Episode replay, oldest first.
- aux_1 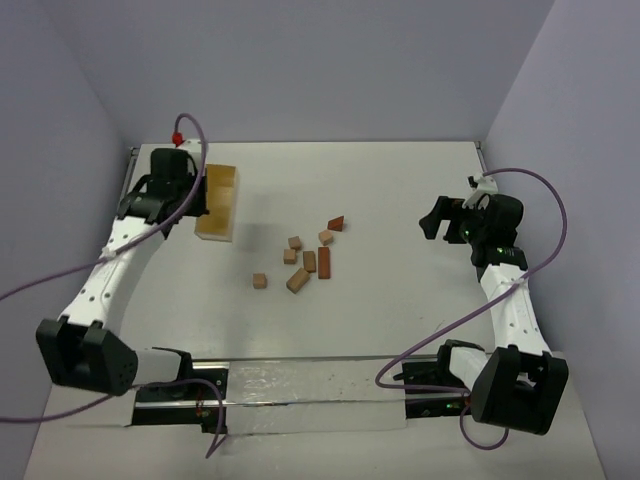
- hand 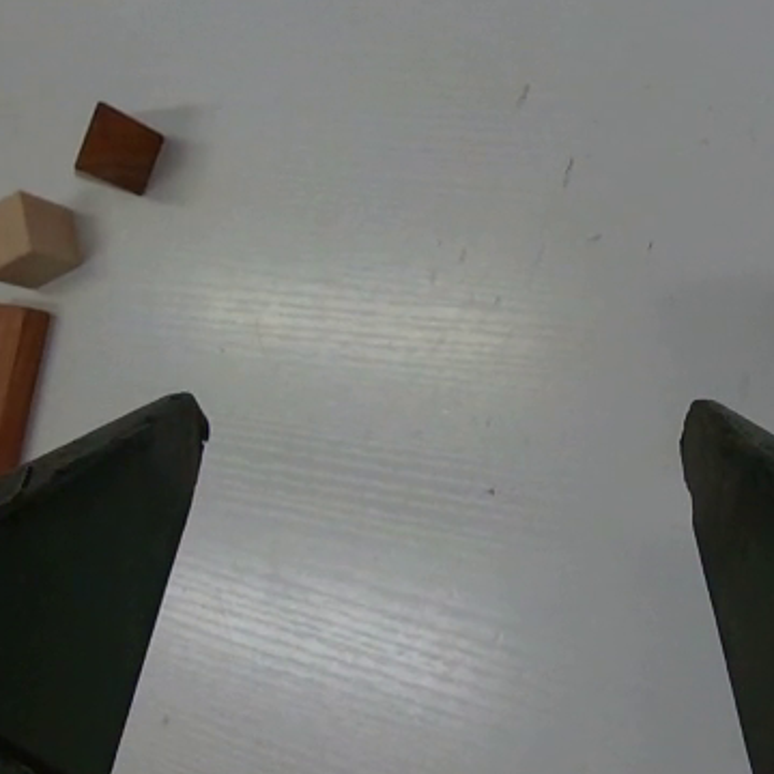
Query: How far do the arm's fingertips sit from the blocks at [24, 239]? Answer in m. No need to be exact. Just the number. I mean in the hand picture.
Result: 0.28
